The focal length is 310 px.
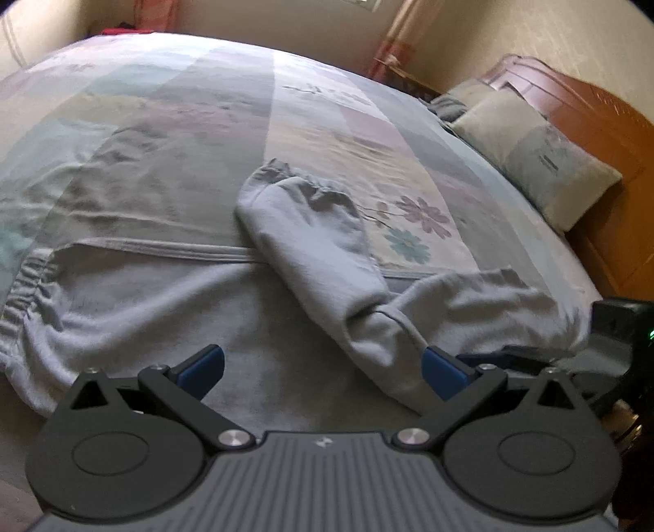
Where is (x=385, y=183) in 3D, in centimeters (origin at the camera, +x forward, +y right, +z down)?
(49.2, 10.3, -15.7)

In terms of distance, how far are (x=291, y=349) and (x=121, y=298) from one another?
14.2 centimetres

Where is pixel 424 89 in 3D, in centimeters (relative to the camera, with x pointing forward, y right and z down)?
(153.6, 61.1, -114.0)

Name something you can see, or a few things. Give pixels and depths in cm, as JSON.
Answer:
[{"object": "bed", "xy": [196, 123], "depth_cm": 40.3}, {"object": "grey trousers", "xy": [172, 311], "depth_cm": 21.0}]

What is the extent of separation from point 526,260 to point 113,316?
26.88 inches

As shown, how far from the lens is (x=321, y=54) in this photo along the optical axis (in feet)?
6.044

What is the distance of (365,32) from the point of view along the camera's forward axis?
174.1cm

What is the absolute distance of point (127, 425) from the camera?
5.6 centimetres

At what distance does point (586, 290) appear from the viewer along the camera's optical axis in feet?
2.049

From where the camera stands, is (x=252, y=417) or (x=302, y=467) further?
(x=252, y=417)

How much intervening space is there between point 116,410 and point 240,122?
491 mm

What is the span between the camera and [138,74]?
47.7 centimetres

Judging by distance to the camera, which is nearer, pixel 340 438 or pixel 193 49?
pixel 340 438

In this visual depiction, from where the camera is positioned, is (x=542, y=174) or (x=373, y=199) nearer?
(x=373, y=199)

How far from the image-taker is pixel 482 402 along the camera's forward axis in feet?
0.236

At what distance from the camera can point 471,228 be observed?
512mm

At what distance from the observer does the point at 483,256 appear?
18.38 inches

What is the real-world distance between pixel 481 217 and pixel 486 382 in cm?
58.2
